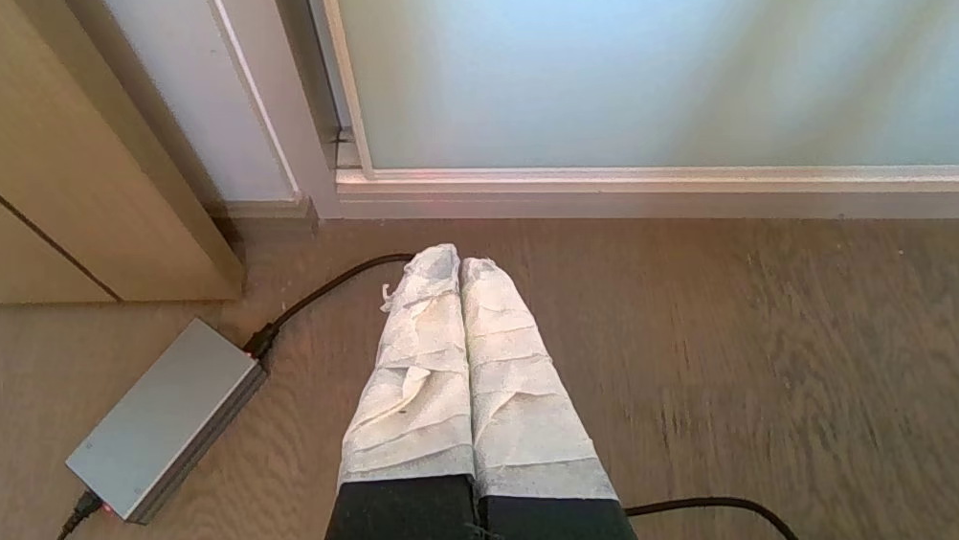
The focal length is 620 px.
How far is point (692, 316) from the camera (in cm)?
72.4
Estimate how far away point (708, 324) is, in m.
0.72
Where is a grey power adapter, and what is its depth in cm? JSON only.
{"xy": [165, 421], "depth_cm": 65.9}
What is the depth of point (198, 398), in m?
0.67
